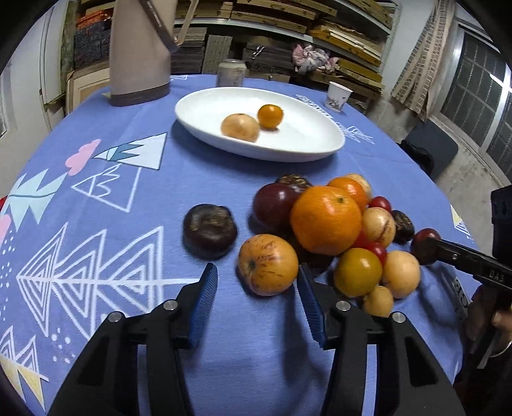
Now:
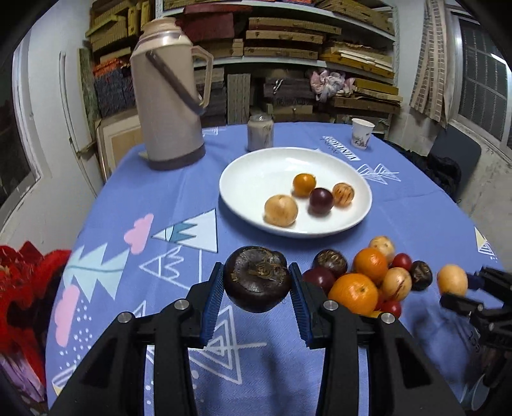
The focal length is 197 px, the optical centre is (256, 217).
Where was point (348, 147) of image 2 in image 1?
[321, 107]
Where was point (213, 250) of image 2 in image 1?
[155, 167]
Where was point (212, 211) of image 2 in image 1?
[163, 134]
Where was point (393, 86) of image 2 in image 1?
[377, 74]
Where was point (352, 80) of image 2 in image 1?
[336, 59]
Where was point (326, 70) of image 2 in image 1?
[311, 45]
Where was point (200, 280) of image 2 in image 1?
[131, 197]
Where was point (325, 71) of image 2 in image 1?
[310, 46]
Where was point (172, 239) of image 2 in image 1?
[112, 158]
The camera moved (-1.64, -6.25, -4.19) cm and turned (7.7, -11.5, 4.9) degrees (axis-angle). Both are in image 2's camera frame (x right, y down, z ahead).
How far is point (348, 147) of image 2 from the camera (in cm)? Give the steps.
Match in image 1: (321, 107)
Lens distortion: too large to triangulate
Depth by eye ≈ 51.8 cm
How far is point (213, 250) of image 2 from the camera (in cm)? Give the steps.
Match in image 1: (155, 167)
Lens distortion: too large to triangulate
Depth by eye ≈ 25.5 cm
